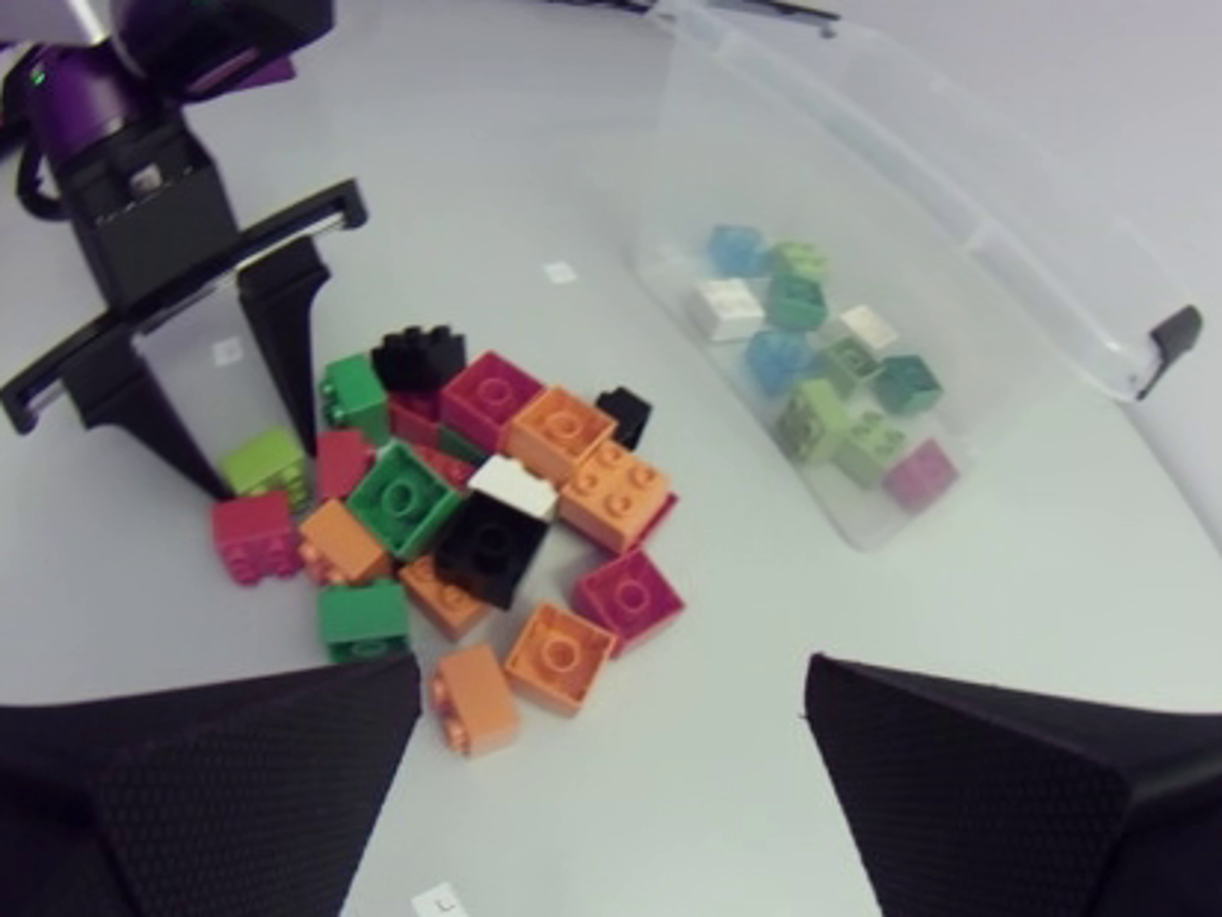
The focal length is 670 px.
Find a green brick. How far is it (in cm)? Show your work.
Pixel: (400, 501)
Edge pixels: (371, 530), (430, 471)
Span in the image = √((430 − 371)² + (530 − 471)²) = 83 px
Physical span ≈ 3.2 cm
Distance = focal length × physical span ÷ span in the image = 670 × 3.2 ÷ 83 = 25.8 cm
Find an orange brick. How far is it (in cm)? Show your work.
Pixel: (560, 652)
Edge pixels: (518, 637), (593, 678)
Span in the image = √((593 − 518)² + (678 − 637)²) = 85 px
Physical span ≈ 3.2 cm
Distance = focal length × physical span ÷ span in the image = 670 × 3.2 ÷ 85 = 25.2 cm
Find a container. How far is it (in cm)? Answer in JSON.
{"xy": [841, 167], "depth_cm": 23.2}
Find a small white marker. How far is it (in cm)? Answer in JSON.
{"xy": [442, 912], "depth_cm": 19.6}
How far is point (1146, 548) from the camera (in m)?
0.401
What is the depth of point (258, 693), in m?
0.066
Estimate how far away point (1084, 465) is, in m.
0.430
